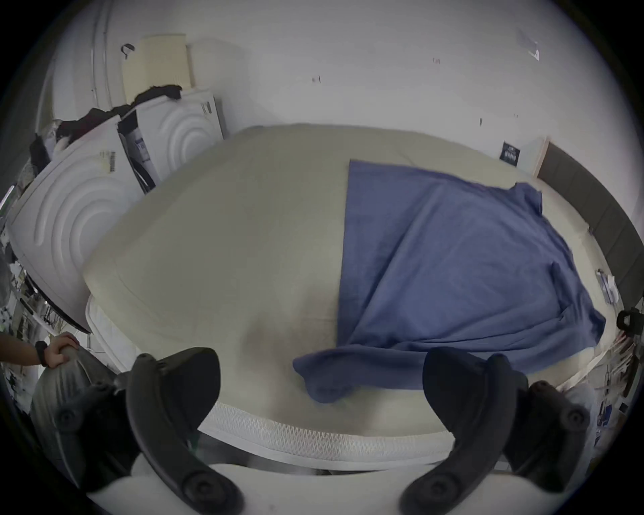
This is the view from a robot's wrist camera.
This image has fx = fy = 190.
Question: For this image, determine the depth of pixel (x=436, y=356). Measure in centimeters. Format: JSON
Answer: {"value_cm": 7.4}

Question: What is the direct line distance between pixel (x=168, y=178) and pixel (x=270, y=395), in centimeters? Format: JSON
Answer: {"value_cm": 73.4}

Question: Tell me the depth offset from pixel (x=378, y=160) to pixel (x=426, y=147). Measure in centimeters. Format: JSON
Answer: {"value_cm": 13.2}

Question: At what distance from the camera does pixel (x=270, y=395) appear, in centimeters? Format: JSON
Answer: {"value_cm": 13.6}

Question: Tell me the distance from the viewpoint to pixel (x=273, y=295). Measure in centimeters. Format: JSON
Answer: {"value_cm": 20.5}

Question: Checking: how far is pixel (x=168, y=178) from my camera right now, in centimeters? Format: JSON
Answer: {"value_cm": 49.4}

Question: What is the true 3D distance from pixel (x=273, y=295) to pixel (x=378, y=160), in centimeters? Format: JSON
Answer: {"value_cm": 43.5}

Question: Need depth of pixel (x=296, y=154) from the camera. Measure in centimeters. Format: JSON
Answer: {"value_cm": 49.4}

